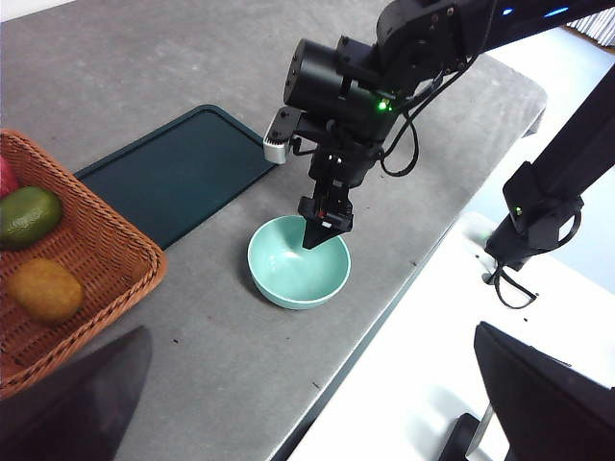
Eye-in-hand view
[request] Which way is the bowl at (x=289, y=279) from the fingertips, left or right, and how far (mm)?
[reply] 32 millimetres to the left
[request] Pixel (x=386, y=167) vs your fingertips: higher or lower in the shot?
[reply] higher
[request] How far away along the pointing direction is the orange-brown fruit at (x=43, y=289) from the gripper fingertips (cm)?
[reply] approx. 27.1 centimetres
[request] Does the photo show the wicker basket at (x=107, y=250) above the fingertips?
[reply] yes
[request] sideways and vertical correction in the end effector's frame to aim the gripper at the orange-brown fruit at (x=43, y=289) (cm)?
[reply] 26.2 centimetres to the left; 13.0 centimetres down
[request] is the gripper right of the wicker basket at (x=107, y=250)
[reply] yes
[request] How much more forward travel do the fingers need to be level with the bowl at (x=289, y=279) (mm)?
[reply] approx. 382 millimetres
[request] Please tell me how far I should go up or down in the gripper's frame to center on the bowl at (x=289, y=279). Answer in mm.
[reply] 175 millimetres down
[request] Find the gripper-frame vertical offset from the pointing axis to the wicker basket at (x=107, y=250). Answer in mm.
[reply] 121 millimetres down
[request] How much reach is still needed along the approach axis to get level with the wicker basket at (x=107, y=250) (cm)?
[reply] approx. 34.8 centimetres
